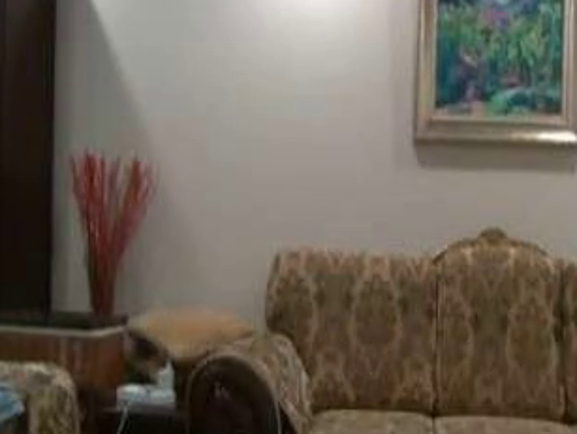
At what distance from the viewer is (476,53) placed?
114.86 inches

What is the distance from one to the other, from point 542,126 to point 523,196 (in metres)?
0.27

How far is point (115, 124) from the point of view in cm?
321.3

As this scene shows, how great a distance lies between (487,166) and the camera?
9.451 feet

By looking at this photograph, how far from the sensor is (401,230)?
2934 mm

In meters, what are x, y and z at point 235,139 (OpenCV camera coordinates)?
(-0.250, -0.283, 3.102)

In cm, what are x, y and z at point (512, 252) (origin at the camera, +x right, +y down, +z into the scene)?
(99.0, 11.7, 260.8)

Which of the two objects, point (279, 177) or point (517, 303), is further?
point (279, 177)

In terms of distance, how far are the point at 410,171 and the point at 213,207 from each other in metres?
0.98

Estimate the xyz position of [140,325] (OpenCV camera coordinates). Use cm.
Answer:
(-61.0, 34.3, 263.1)

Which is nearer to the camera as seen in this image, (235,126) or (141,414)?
(141,414)

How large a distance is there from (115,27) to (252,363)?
66.78 inches

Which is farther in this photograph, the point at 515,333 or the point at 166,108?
the point at 166,108

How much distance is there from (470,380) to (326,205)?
0.96 m

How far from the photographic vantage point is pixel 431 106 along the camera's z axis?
9.658ft

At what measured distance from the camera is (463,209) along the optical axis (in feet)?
9.47

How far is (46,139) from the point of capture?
3.17 meters

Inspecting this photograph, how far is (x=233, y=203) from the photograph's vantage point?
3.08 metres

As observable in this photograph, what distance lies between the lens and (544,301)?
98.66 inches

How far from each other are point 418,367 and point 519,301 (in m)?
0.49

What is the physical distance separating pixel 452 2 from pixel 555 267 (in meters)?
1.08
